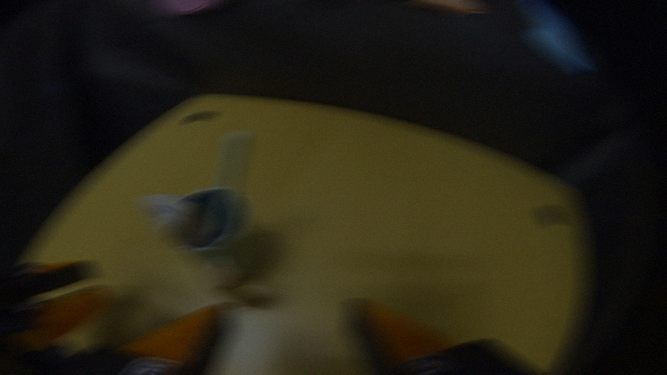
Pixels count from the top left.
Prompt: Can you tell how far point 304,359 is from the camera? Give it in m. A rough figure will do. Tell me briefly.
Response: Point 304,359 sits about 0.19 meters away.

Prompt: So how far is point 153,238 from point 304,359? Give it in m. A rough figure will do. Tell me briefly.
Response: Approximately 0.29 meters.

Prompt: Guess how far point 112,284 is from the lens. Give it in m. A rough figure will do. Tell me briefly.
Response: Its depth is about 0.21 meters.

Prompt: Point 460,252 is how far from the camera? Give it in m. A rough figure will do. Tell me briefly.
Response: Approximately 0.29 meters.

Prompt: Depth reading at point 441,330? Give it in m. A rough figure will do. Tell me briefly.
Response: Point 441,330 sits about 0.21 meters away.

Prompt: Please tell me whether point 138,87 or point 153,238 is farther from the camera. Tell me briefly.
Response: Point 138,87, I'd say.

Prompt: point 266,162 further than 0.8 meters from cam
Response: No.

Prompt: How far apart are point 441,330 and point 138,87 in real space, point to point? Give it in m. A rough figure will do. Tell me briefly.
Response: Straight line: 0.93 meters.

